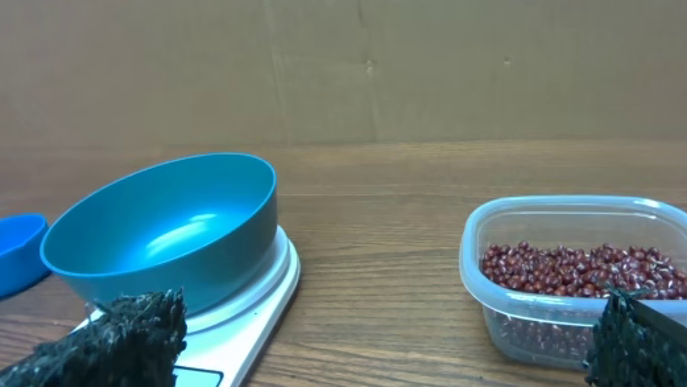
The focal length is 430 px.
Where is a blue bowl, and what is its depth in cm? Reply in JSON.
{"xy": [170, 230], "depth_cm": 39.4}
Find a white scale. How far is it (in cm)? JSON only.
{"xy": [230, 330], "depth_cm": 31.1}
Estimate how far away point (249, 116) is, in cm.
68.8
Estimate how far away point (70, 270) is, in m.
0.30
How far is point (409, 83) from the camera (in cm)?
61.3
